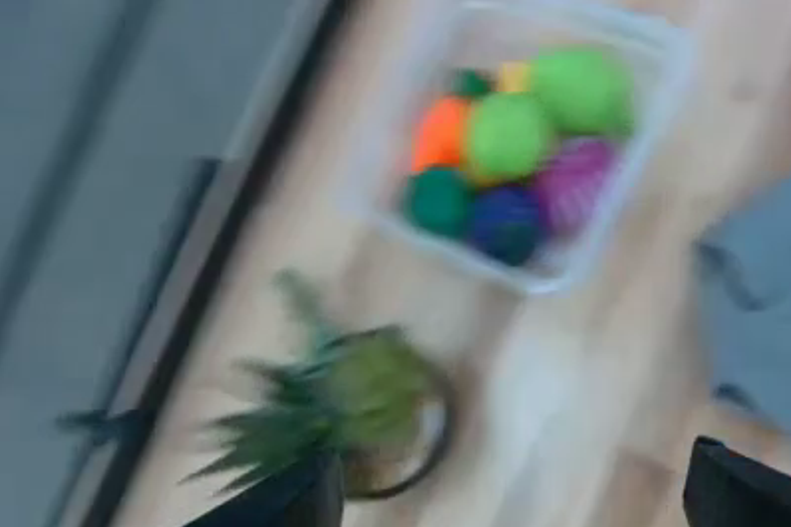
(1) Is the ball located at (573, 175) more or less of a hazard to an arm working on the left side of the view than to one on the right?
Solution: less
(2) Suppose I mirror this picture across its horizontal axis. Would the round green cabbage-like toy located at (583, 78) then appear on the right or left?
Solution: right
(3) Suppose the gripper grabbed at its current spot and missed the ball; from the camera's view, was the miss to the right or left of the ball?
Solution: left
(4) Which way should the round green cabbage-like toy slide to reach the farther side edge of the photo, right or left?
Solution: left
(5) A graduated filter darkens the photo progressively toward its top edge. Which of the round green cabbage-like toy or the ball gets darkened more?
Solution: the round green cabbage-like toy
